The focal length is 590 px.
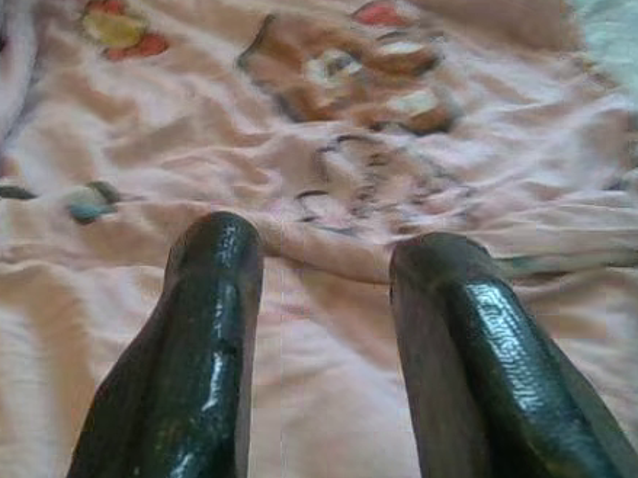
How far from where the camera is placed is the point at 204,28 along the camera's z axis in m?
0.56

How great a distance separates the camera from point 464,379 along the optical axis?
6.7 cm

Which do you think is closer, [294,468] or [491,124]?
[294,468]

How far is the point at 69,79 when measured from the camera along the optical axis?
46.2cm

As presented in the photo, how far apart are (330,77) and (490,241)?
24.9 centimetres

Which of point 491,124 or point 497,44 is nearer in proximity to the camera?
point 491,124

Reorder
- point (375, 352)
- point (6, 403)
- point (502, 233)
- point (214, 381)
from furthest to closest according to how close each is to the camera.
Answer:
1. point (502, 233)
2. point (375, 352)
3. point (6, 403)
4. point (214, 381)

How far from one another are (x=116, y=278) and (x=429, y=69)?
14.88 inches

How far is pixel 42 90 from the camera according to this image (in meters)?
0.45

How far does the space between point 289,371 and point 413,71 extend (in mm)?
365

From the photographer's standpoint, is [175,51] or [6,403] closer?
[6,403]

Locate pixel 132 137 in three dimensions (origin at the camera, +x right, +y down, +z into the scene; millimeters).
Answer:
(-135, -73, 415)

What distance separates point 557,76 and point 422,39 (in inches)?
5.44

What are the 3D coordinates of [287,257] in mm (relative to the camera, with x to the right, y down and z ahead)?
(-19, 11, 339)

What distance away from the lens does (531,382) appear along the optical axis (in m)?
0.06

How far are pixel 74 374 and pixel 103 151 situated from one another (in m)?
0.20

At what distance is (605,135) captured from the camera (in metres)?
0.47

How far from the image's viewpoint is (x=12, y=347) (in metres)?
0.25

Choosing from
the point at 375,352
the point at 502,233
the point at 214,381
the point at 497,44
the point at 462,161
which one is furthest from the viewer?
the point at 497,44

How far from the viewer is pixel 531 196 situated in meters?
0.41

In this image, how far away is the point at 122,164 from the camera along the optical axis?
39.5 cm

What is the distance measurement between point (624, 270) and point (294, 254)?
192mm

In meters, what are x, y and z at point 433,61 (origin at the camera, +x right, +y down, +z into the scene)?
(0.110, -0.171, 0.567)
